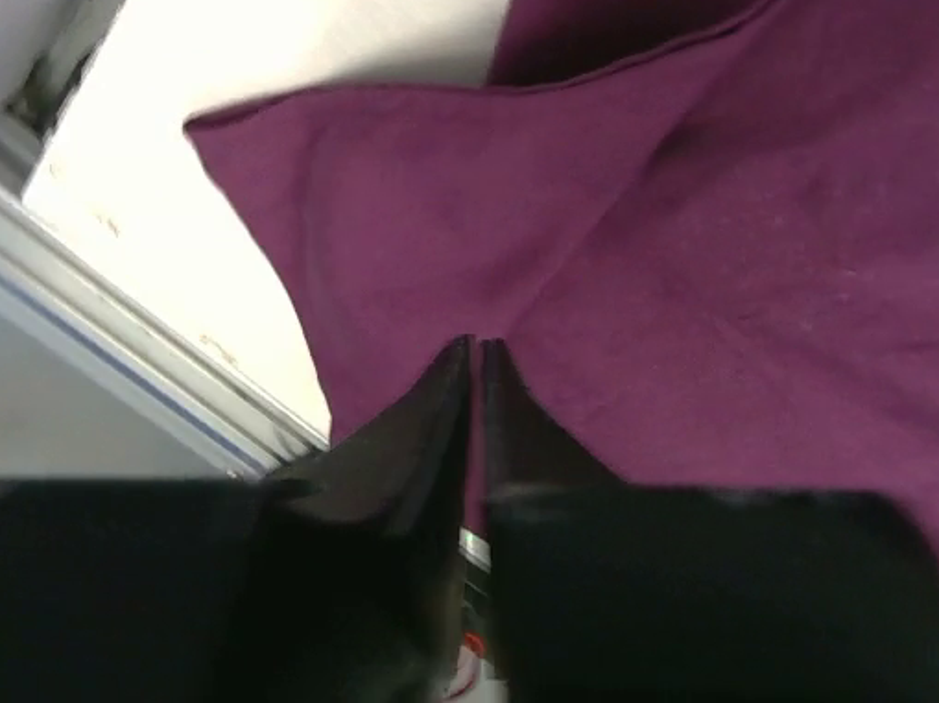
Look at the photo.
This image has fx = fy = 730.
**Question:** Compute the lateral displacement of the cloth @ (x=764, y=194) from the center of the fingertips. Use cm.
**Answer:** Around 6.8 cm right.

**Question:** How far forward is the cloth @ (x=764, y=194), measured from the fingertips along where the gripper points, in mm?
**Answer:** Something like 46 mm.

